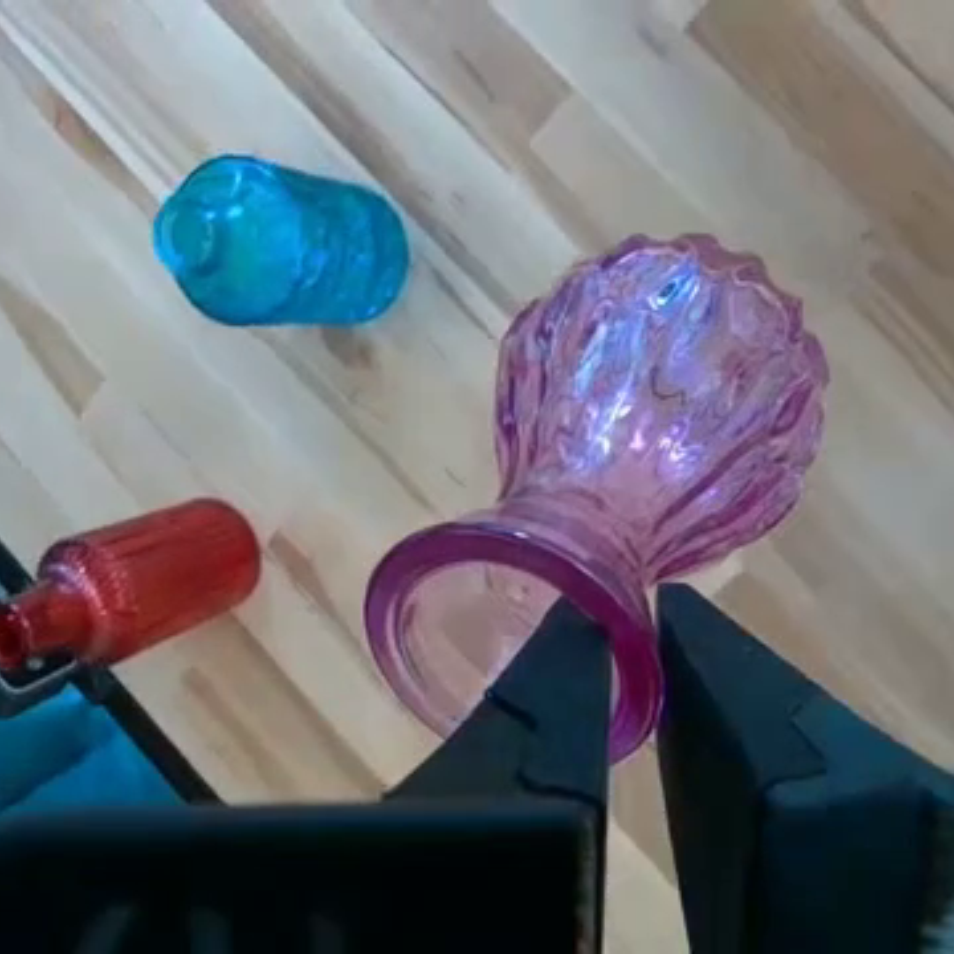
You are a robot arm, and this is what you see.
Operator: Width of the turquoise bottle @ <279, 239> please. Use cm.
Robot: 5.6 centimetres
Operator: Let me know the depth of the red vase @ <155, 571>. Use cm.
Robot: 38.2 centimetres
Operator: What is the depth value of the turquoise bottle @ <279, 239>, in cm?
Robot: 31.1 centimetres
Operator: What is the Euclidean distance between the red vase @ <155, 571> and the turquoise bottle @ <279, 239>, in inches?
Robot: 6.5 inches
